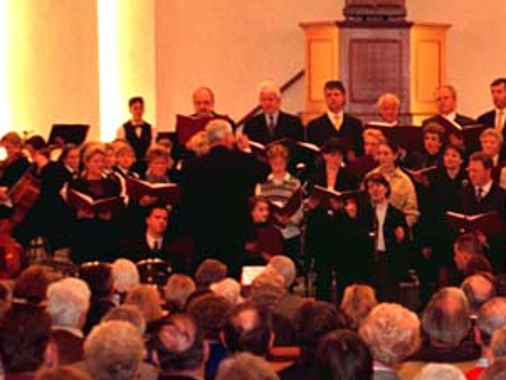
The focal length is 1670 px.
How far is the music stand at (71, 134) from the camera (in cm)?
1477.3
